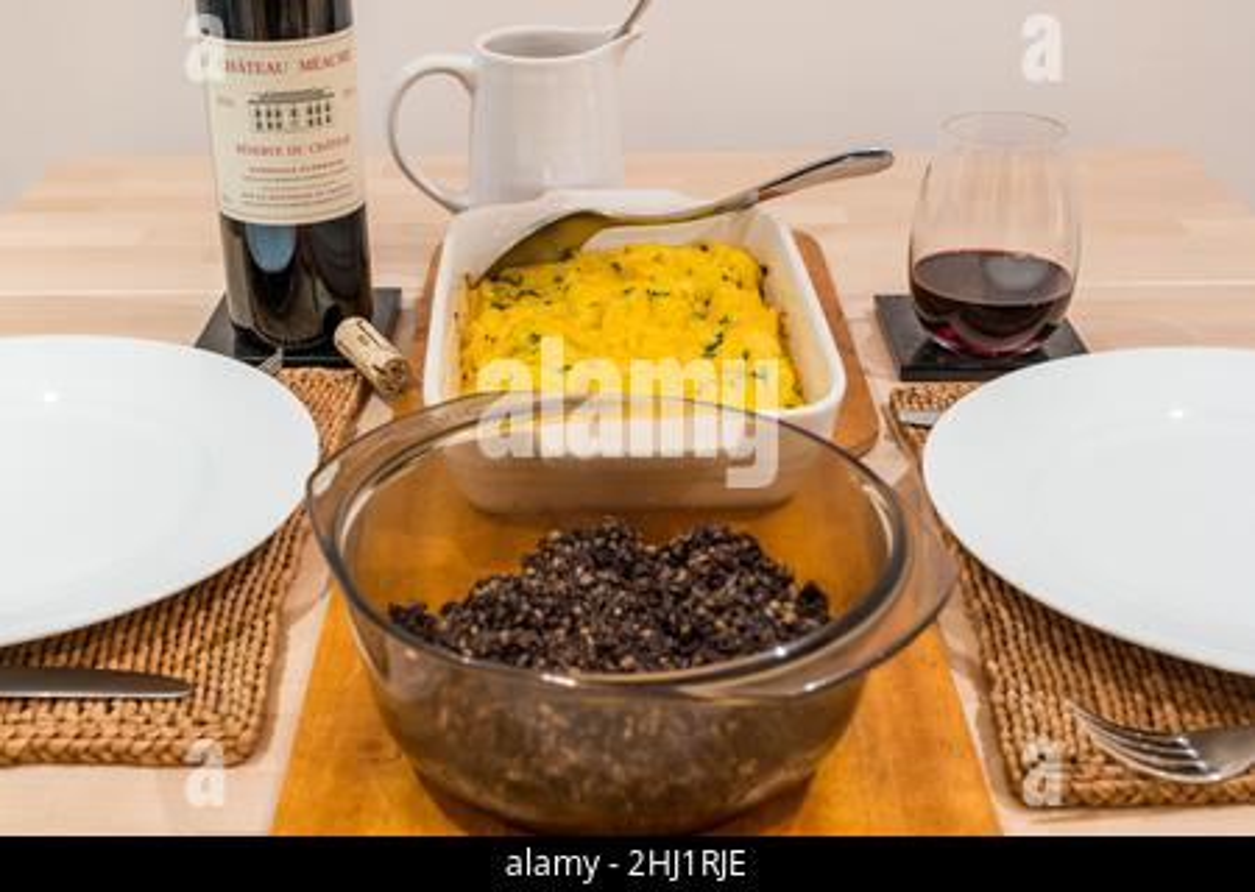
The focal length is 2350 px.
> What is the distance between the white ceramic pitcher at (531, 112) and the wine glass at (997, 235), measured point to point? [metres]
0.237 metres.
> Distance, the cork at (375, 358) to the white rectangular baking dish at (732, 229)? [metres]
0.202 metres.
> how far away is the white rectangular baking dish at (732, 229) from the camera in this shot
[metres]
1.183 metres.
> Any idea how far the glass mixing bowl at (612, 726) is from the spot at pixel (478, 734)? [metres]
0.048 metres.
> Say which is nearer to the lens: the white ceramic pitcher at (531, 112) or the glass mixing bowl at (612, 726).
The glass mixing bowl.
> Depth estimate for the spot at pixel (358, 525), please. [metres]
0.897 metres.
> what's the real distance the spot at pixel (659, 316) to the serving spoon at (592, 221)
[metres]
0.088 metres.
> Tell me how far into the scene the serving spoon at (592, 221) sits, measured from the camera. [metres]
1.163 metres.
